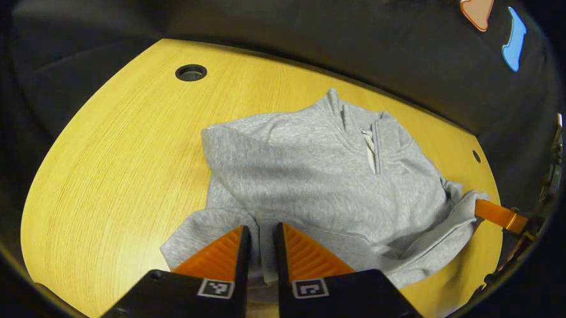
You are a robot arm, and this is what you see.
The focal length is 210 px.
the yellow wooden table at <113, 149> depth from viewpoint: 180 mm
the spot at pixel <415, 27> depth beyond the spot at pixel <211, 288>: 172 mm
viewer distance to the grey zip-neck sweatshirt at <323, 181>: 200 mm
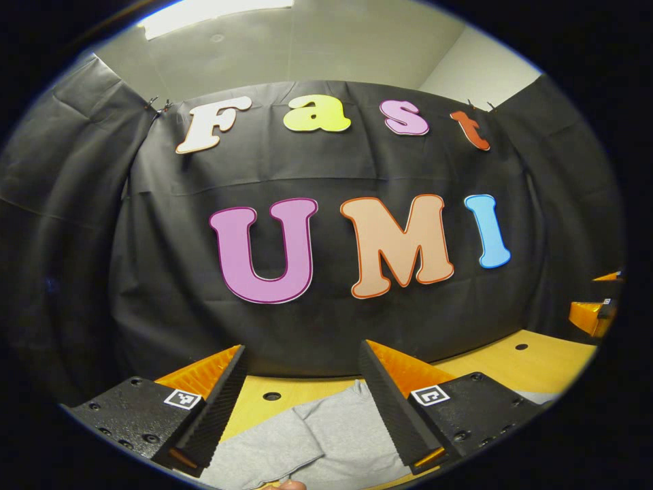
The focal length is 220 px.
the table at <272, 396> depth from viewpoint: 467 mm
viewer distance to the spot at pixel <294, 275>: 579 mm
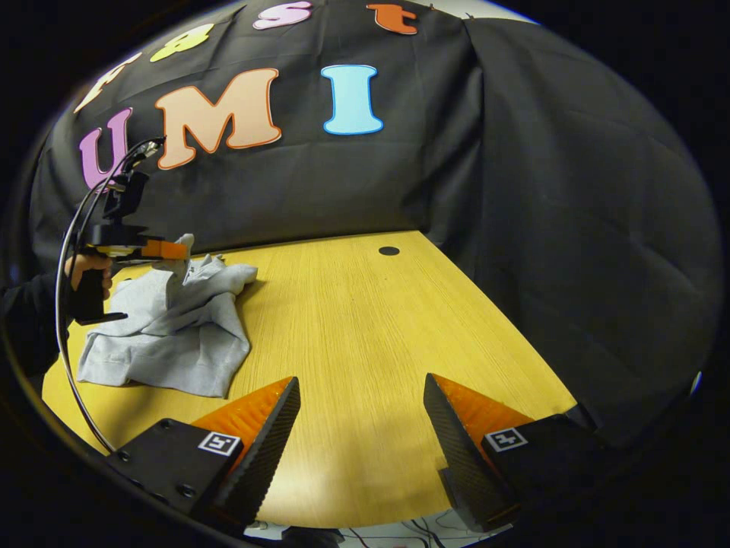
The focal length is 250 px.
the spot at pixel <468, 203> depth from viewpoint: 759 mm
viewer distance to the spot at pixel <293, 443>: 205 mm
